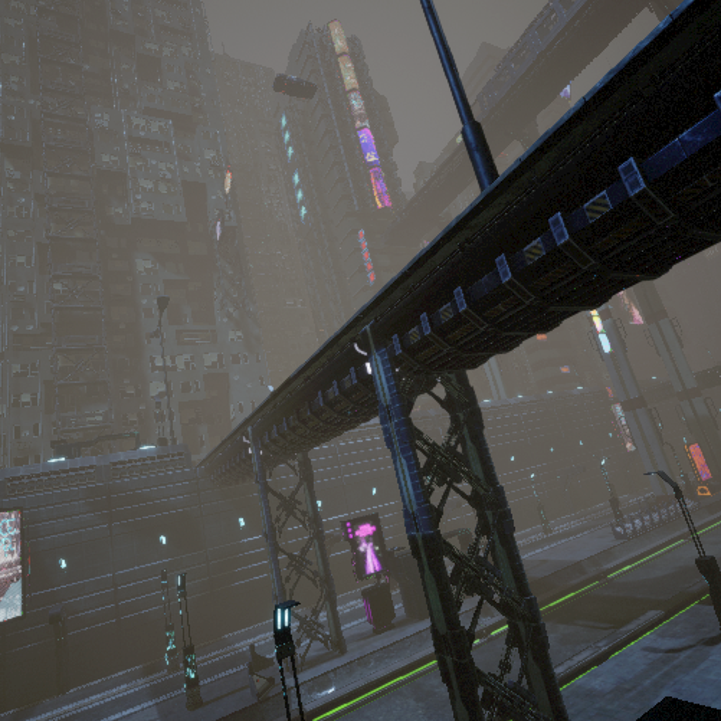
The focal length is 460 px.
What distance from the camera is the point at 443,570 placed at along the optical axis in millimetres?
11609

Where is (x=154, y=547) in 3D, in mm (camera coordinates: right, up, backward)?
(-14486, -13215, -32174)

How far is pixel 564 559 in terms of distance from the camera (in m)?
31.7

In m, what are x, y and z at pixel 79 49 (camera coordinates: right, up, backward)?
(-34.35, 38.05, -56.77)

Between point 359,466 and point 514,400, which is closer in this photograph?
point 359,466

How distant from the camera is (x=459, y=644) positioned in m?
11.0

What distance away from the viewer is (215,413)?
55879 millimetres

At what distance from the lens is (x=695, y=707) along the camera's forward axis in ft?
9.43

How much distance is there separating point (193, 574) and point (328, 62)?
77642mm

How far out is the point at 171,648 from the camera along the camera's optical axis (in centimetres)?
2684

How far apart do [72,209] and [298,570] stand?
153ft

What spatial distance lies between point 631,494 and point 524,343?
28.5 metres

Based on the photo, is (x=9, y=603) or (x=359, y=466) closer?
(x=9, y=603)

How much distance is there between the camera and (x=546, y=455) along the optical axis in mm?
53215

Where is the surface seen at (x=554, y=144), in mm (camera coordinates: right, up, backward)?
(3209, 3553, -7670)

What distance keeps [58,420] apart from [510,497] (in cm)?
4474

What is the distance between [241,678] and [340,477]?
19.0 m

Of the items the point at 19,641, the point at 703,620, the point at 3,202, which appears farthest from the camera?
the point at 3,202

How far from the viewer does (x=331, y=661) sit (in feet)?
72.6

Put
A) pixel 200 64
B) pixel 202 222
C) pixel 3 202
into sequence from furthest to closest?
pixel 200 64
pixel 202 222
pixel 3 202

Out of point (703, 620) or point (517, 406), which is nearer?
point (703, 620)

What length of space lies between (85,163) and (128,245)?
1420 cm

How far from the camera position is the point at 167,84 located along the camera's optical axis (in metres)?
62.4
